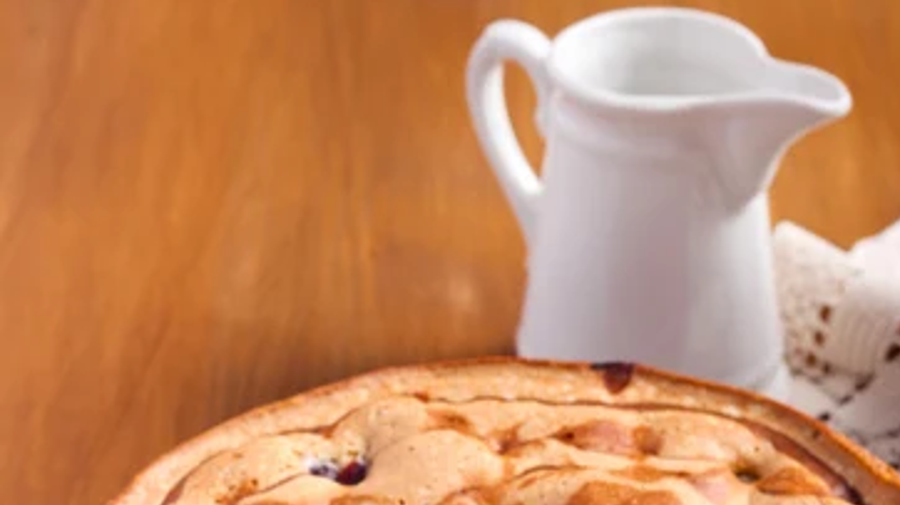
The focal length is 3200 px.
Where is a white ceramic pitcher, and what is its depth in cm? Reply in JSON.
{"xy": [647, 187], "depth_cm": 91.2}
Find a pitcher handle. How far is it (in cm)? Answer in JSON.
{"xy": [498, 113], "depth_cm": 96.7}
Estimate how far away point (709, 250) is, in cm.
92.5
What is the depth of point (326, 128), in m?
1.122
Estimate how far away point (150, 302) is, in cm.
103.7
